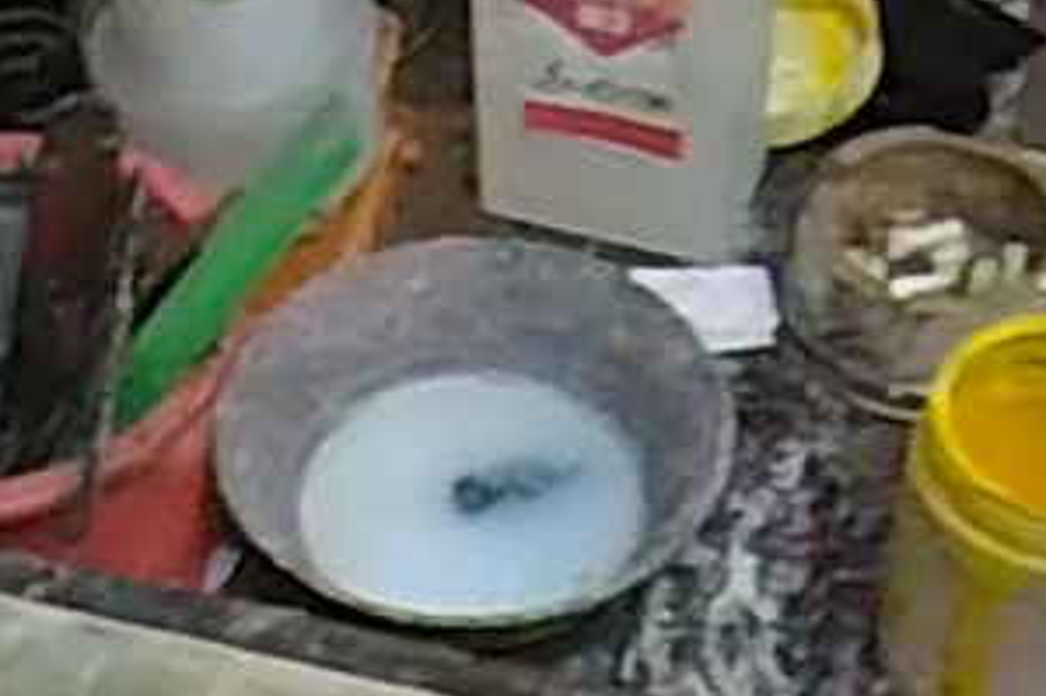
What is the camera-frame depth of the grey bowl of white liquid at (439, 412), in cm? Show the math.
Edge pixels: (211, 435), (733, 435)
Real size across the line of sight ≈ 17.1 cm
Apparent size = 733 − 211 = 522 px
Focal length ≈ 2250 px
Depth = focal length × real size ÷ apparent size = 2250 × 17.1 ÷ 522 = 73.7 cm
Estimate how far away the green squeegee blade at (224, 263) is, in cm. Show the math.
Edge pixels: (357, 109), (111, 411)
Real size across the line of sight ≈ 10.3 cm
Apparent size = √((357 − 111)² + (411 − 109)²) = 390 px
Depth = focal length × real size ÷ apparent size = 2250 × 10.3 ÷ 390 = 59.4 cm
